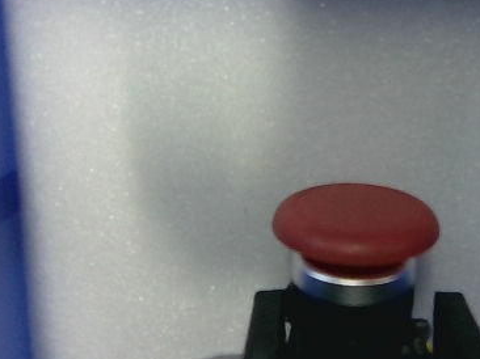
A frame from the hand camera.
For the red cap, the width is 0.037 meters.
The distance from the camera to the red cap is 0.130 meters.
